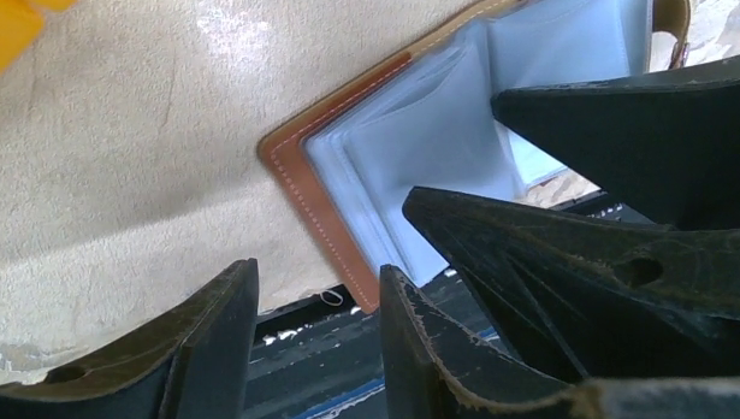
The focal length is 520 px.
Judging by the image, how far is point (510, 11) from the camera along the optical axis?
179 mm

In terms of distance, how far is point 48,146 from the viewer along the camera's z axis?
12.8 centimetres

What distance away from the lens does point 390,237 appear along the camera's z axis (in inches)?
7.88

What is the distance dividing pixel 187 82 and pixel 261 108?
24mm

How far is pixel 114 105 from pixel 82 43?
1.7cm

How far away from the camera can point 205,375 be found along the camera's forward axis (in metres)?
0.087

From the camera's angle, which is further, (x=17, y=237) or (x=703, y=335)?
(x=17, y=237)

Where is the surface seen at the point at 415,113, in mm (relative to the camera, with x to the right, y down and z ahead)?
(15, -33, 176)

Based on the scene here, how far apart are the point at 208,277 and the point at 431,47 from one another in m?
0.110

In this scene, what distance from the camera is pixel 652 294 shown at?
4.20 inches

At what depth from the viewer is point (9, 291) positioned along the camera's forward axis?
14.5cm

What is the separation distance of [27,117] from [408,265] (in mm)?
143

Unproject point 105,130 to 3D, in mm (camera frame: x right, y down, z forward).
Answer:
(-71, -21, 133)

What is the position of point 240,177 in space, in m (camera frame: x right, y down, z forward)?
(-0.042, -0.010, 0.163)

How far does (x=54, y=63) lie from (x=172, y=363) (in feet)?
0.277

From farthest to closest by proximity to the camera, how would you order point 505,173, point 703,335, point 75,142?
point 505,173 → point 75,142 → point 703,335

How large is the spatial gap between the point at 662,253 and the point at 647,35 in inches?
5.57

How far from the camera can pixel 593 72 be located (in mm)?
205

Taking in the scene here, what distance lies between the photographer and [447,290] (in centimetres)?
26.0

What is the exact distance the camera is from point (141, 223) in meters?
0.154

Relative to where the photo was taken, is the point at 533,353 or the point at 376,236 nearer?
the point at 533,353

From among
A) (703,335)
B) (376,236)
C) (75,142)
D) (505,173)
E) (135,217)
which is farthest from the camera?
(505,173)

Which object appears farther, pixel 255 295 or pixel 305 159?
pixel 305 159
